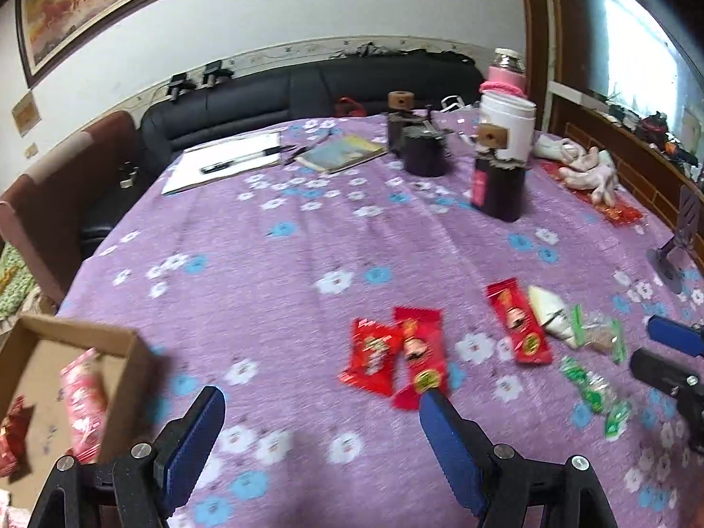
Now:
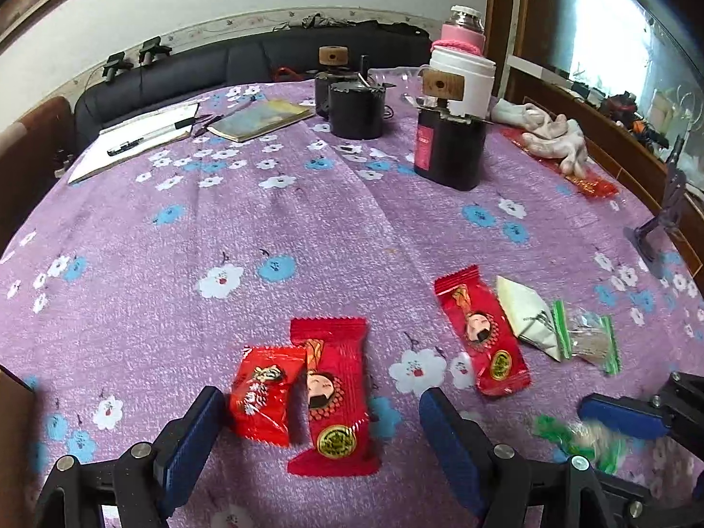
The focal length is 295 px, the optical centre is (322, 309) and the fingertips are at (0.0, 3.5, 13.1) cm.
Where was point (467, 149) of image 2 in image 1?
[512, 188]
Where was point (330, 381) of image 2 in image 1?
[424, 343]
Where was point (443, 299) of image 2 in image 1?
[492, 300]
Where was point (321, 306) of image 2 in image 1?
[411, 302]
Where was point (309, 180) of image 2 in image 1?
[394, 211]
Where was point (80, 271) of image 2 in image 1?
[203, 266]
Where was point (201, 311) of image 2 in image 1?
[322, 301]
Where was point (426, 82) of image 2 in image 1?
[480, 133]
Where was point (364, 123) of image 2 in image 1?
[431, 163]
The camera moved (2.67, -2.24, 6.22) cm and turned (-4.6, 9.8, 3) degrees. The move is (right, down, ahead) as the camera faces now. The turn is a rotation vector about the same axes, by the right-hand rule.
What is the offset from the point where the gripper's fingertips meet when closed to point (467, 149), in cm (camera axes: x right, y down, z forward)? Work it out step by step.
Same point in image 1: (512, 188)
Lens distortion: too large to triangulate
Depth ≈ 17.6 cm
Right of the camera ≈ 10.8 cm
Down from the camera ≈ -11.9 cm
Offset = (right, down, depth) − fingertips = (10.8, -11.9, 17.6) − (0.0, 3.5, 13.1) = (10.8, -15.4, 4.5) cm
Between the fingers? no
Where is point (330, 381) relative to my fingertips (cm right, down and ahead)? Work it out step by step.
Same point in image 1: (424, 343)
Lens distortion: small
With the camera's turn undone = (424, 343) rotated by (4.6, -9.8, -3) degrees = (371, 314)
Disparity in y = 314 − 381 = -67 px
Pixels from centre = 314 − 309 = 5 px
Depth = (focal length × move down − pixels from centre × move ahead) / disparity = (295 × (-2.24) − 5 × 6.22) / (-67) = (-660.8 − 31.1) / (-67) = -691.9 / (-67) = 10.3 cm
Right of the camera = (x − centre x) × depth / focal length = (330 − 322) × 10.3 / 295 = 0.3 cm
Down from the camera = (y − centre y) × depth / focal length = (381 − 309) × 10.3 / 295 = 2.5 cm
Offset = (right, down, depth) − fingertips = (0.3, 2.5, 10.3) − (0.0, 3.5, 13.1) = (0.3, -1.0, -2.8) cm
Between the fingers? maybe
